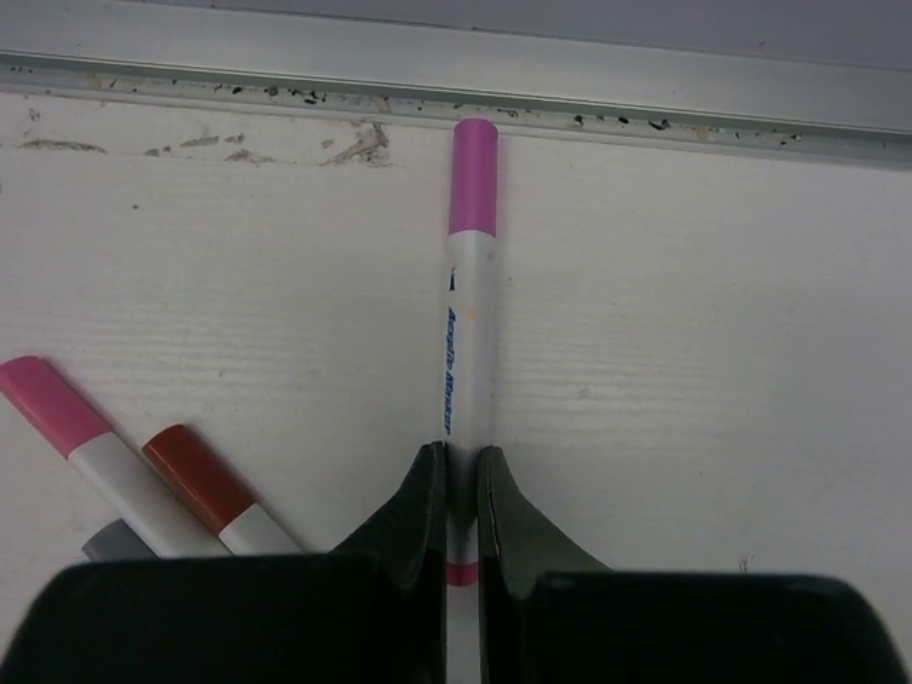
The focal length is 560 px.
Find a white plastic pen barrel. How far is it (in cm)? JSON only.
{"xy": [470, 299], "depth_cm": 14.3}
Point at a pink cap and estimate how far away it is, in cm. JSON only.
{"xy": [473, 185], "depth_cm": 14.5}
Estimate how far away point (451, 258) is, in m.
0.147
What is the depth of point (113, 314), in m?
0.153
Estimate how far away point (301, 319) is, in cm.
15.4
